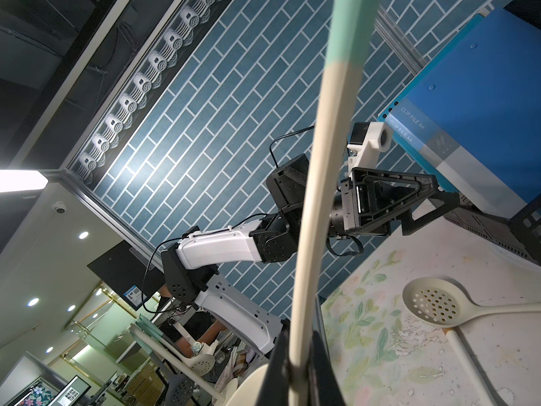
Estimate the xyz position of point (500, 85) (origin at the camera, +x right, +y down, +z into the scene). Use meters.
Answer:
(0.379, -0.180, 0.343)

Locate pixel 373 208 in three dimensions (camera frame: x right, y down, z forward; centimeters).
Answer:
(11.2, 0.6, 23.7)

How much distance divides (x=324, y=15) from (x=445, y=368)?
866 millimetres

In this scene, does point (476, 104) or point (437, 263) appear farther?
point (437, 263)

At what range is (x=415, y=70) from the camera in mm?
668

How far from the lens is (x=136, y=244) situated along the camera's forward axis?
2.723ft

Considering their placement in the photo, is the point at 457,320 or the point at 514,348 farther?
the point at 457,320

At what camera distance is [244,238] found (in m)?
0.399

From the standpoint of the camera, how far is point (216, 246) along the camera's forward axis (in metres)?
0.428

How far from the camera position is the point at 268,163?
2.546 feet

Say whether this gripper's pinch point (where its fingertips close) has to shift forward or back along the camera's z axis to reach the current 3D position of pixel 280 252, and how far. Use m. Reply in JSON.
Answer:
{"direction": "forward", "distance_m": 0.287}

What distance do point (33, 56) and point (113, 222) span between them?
6.329 ft

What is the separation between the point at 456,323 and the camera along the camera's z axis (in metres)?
0.331

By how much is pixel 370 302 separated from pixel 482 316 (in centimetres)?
25.8

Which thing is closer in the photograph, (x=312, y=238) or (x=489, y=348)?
(x=312, y=238)

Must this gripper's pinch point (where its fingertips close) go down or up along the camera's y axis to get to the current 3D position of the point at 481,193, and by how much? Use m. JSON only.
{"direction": "up", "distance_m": 0.069}

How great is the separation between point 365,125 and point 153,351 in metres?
0.875

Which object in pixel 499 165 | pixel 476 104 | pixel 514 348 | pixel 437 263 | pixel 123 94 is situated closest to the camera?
pixel 514 348

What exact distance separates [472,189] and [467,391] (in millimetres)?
277

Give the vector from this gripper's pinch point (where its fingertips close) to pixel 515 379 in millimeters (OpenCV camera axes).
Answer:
(293, 149, 152)

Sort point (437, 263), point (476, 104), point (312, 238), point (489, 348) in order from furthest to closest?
point (437, 263) → point (476, 104) → point (489, 348) → point (312, 238)

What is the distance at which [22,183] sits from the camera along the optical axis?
0.679m

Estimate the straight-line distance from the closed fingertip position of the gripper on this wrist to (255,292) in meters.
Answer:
0.800

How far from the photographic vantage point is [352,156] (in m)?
0.327

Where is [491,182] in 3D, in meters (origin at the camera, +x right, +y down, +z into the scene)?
(0.356, -0.032, 0.333)

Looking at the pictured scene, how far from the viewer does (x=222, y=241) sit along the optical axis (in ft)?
1.381

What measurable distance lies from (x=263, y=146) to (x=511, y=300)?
677 mm
